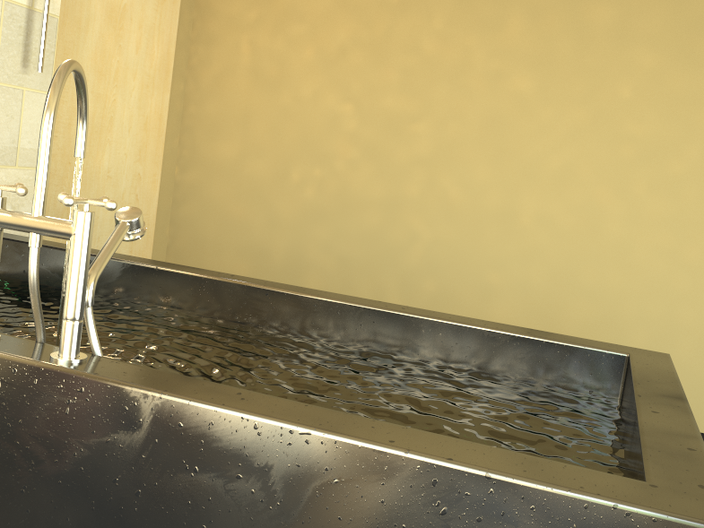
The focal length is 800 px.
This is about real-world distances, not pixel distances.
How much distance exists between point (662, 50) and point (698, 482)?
135 inches

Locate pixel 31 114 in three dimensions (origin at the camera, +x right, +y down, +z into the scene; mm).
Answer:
(-1270, -594, 3117)

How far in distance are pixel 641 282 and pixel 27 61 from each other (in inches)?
121

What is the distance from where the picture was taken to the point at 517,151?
422 cm

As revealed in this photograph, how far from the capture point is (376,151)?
4.46m

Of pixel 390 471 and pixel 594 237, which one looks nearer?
pixel 390 471

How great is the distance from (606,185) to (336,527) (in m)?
3.42

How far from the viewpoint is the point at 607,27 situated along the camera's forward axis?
403 centimetres

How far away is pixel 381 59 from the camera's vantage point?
4.41 metres

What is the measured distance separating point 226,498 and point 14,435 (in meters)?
0.35

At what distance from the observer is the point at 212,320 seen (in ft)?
7.06

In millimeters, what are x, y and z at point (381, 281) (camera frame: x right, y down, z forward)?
(167, 100, 4512)

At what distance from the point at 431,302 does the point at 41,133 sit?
3393 mm

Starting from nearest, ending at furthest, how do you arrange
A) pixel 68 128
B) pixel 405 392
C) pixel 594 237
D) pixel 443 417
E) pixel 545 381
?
1. pixel 443 417
2. pixel 405 392
3. pixel 545 381
4. pixel 68 128
5. pixel 594 237

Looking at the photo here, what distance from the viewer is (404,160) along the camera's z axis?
4.42 meters

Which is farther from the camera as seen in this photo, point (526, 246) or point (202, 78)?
point (202, 78)

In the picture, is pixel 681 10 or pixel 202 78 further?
pixel 202 78

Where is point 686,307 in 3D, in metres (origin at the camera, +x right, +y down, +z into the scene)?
(1.68, 0.22, 4.03)

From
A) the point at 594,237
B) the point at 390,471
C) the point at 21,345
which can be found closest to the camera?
the point at 390,471

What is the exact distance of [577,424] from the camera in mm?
1631

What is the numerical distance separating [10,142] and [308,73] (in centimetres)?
196

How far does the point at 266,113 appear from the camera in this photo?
15.3 ft

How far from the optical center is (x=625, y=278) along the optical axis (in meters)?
4.11
